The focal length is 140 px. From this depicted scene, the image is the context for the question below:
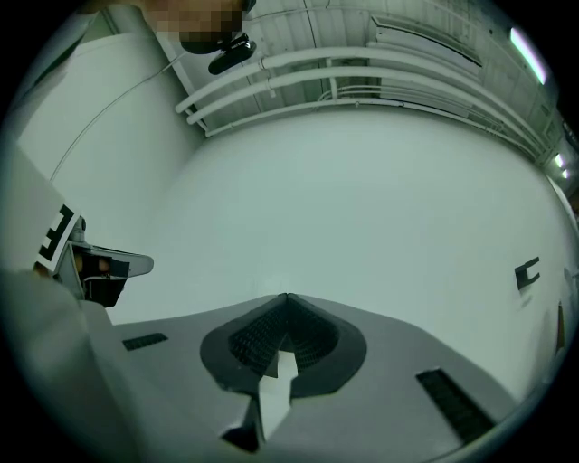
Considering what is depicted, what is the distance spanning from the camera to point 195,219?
2.104 feet

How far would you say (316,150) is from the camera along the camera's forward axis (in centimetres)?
69.5

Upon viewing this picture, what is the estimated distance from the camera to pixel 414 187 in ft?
1.501

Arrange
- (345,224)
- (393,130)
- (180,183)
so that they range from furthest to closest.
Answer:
(180,183) > (393,130) > (345,224)

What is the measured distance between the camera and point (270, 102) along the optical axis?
1.113 m

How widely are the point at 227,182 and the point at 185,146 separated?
97.6cm

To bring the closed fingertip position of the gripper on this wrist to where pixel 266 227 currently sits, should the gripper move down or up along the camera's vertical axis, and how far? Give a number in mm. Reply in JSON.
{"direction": "up", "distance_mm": 61}

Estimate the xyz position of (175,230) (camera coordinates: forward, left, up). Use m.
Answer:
(0.643, 0.651, -0.004)

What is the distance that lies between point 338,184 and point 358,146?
341mm

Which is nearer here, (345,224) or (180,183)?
(345,224)

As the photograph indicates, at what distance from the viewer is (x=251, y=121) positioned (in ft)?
3.565

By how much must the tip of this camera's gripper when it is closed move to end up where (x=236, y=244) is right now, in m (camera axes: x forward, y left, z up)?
(0.406, 0.205, -0.006)

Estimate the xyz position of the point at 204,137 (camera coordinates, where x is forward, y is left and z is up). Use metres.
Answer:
(1.271, 1.020, 1.077)

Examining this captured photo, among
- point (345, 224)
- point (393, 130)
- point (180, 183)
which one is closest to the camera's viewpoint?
point (345, 224)

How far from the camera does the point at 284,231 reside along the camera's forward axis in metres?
0.496

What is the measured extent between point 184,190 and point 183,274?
2.171ft

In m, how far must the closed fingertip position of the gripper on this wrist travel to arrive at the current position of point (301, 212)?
0.436

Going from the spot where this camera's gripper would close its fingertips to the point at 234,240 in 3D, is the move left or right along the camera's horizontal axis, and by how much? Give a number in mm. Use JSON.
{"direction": "left", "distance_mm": 218}

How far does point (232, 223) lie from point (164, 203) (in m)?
0.810

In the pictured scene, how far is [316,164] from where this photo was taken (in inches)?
25.15

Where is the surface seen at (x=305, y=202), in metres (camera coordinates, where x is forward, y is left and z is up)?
(0.540, -0.057, 0.110)

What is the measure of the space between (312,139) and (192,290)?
3.316ft

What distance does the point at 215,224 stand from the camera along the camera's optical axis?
0.588 m

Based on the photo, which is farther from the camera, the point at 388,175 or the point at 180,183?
the point at 180,183

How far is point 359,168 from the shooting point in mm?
570

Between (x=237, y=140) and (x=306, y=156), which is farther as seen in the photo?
(x=237, y=140)

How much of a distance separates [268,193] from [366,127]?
2.694 feet
